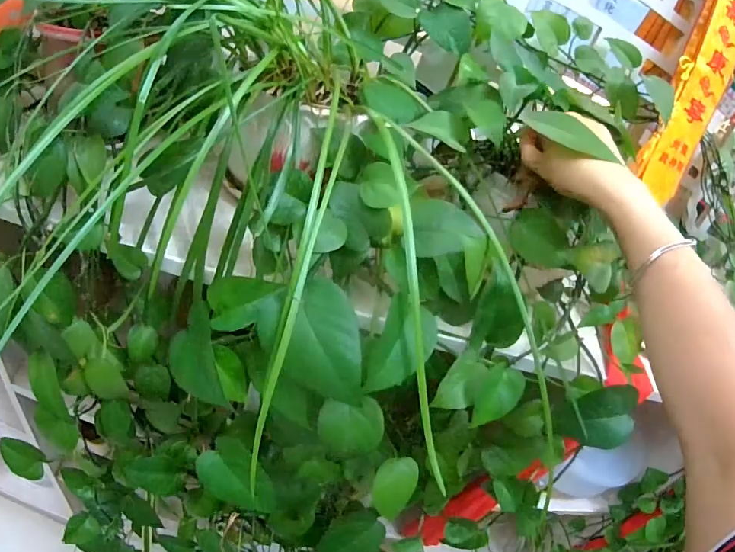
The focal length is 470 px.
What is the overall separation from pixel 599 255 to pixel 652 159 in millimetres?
335

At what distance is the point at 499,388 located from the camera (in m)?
0.372

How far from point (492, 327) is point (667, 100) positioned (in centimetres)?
44.4

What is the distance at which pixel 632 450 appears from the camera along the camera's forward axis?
26.97 inches

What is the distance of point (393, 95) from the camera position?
1.459ft

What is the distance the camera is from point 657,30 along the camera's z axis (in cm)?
55.9

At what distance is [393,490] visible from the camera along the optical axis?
421 mm

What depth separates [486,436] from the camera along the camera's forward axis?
446 mm

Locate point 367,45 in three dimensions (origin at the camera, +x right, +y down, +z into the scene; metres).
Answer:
(0.000, -0.265, 0.493)

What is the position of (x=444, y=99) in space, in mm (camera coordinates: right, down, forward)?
(76, -175, 437)

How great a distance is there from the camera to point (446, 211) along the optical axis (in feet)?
1.291

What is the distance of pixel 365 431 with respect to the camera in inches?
14.53

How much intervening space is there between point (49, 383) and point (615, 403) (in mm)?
547

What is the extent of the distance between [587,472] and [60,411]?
806mm

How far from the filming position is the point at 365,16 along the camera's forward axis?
0.525 m

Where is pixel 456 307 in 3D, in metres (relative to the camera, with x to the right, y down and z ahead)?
(0.084, 0.030, 0.439)
